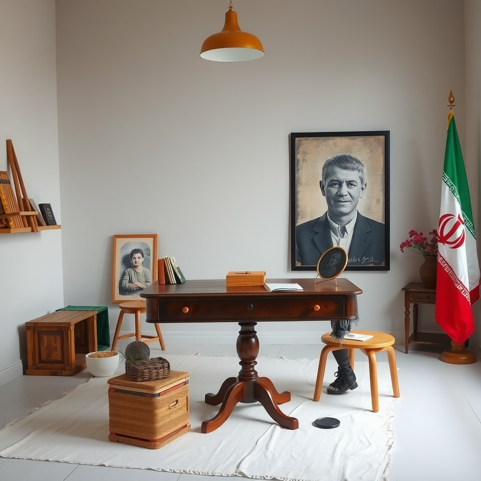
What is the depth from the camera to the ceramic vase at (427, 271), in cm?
484.4
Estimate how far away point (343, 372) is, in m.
3.73
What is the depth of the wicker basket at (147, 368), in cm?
298.8
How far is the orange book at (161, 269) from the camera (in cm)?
339.6
